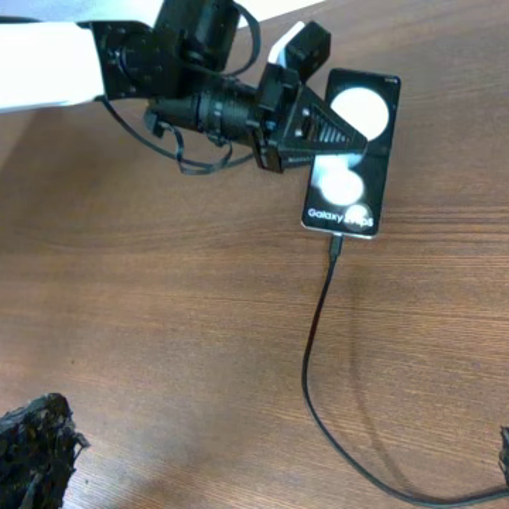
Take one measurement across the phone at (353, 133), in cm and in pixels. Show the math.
Real size ≈ 15.3 cm
Endpoints: (339, 232), (363, 73)
Size in pixels = sqrt((363 - 339)^2 + (232 - 73)^2) = 161 px
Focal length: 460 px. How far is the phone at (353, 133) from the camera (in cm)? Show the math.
Distance = focal length * real size / size in pixels = 460 * 15.3 / 161 = 43.7 cm
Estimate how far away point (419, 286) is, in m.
0.394
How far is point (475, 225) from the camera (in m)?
0.398
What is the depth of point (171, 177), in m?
0.646
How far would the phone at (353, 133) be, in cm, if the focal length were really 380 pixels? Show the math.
Distance = focal length * real size / size in pixels = 380 * 15.3 / 161 = 36.1 cm
